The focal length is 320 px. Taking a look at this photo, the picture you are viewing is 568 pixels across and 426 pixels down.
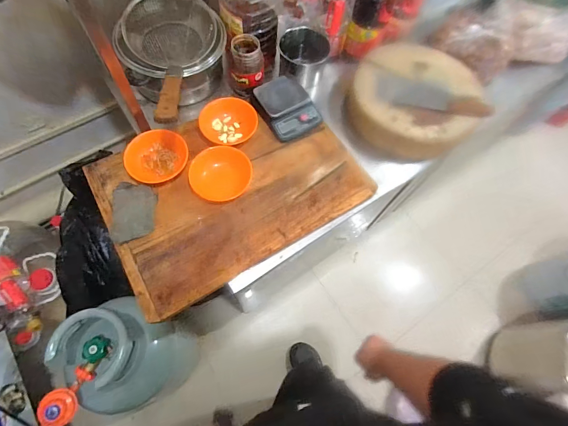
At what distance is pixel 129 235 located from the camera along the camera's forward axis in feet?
2.406

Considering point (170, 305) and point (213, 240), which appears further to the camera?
point (213, 240)

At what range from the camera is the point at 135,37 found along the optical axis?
2.779 feet

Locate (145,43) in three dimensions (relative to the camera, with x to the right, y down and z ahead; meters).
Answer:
(-0.381, -0.464, 0.857)

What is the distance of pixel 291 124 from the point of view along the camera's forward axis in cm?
89.8

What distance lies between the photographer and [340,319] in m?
1.675

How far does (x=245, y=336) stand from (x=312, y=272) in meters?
0.454

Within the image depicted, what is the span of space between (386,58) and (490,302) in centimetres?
146.8

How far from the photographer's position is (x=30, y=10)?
2.898 ft

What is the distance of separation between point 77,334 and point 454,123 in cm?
121.7

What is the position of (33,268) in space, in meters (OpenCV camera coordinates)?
(-0.851, 0.186, 1.078)

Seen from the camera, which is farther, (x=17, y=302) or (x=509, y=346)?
(x=509, y=346)

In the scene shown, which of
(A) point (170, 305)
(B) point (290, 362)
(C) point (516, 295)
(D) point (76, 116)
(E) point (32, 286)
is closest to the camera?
(A) point (170, 305)

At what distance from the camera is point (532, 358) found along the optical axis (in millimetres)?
1242

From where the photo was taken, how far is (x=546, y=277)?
5.091ft

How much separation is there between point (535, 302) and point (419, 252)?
55.6 centimetres

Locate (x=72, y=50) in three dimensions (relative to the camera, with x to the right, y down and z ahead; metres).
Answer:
(-0.708, -0.545, 1.039)

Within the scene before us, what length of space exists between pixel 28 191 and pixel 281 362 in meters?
1.383

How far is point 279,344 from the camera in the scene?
5.321ft

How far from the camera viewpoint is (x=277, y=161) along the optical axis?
875mm

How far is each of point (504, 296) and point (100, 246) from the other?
190.8 centimetres

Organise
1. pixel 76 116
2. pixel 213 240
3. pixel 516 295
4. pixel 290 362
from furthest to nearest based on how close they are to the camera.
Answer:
pixel 516 295 > pixel 290 362 > pixel 76 116 > pixel 213 240

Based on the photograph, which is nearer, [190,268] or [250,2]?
[190,268]
